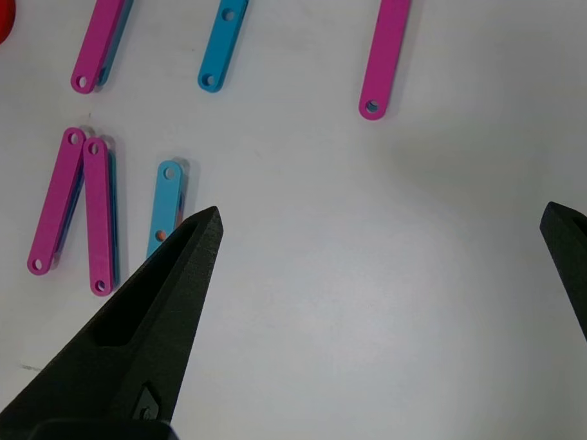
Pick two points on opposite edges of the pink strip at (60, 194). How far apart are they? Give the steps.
True size ≈ 12.9 cm
Edges: (37, 275), (79, 129)
Size in the image = sqrt((79 - 37)^2 + (275 - 129)^2) = 152 px
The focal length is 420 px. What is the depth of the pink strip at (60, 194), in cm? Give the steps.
Distance from the camera = focal length * true size / size in the image = 420 * 12.9 / 152 = 35.6 cm
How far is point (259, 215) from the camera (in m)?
0.33
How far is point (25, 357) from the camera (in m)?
0.38
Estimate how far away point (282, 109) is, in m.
0.32
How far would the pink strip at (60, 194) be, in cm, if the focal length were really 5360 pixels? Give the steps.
Distance from the camera = focal length * true size / size in the image = 5360 * 12.9 / 152 = 454.9 cm
